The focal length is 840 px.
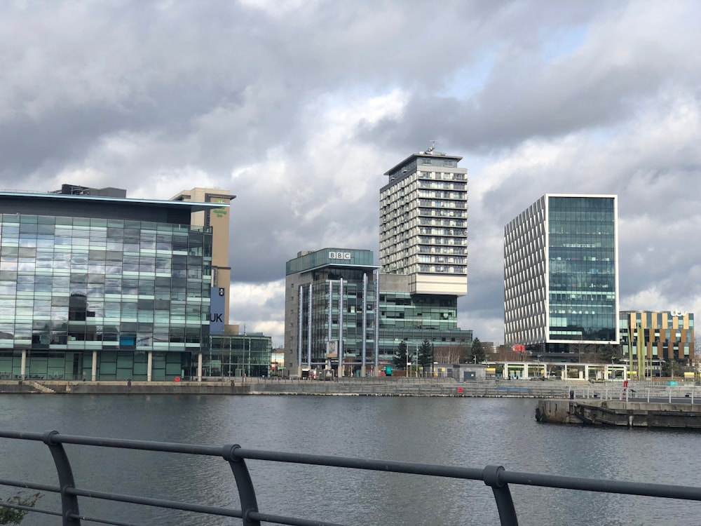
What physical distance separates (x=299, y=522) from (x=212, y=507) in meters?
0.91

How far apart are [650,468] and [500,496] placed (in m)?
53.3

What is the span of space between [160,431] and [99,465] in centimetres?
2212

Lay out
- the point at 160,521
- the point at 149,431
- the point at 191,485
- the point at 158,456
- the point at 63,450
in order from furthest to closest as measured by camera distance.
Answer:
the point at 149,431 → the point at 158,456 → the point at 191,485 → the point at 160,521 → the point at 63,450

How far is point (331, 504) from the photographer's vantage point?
3869 centimetres

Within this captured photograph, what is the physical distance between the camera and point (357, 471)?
48750 millimetres

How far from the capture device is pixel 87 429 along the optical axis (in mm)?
71438

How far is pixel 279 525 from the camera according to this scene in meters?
27.2

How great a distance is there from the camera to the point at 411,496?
135 feet

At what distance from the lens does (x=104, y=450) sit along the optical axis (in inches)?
2121

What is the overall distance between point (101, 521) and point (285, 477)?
38724mm

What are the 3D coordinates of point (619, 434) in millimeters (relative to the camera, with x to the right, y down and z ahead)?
(25059, 15976, 77875)

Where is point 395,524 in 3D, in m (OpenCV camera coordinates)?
(1.87, 10.96, 35.06)

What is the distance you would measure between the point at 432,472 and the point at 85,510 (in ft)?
110

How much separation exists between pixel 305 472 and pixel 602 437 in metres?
37.1

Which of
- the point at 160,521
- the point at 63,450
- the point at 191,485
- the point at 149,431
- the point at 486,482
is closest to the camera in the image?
the point at 486,482

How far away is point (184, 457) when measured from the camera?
55.4 m

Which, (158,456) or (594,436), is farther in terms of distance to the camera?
(594,436)

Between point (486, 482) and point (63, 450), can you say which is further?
point (63, 450)

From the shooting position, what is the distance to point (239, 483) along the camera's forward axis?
263 inches

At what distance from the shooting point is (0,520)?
16078 mm

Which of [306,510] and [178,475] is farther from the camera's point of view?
[178,475]

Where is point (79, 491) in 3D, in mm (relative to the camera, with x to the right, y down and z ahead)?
(-2540, 2139, 7832)
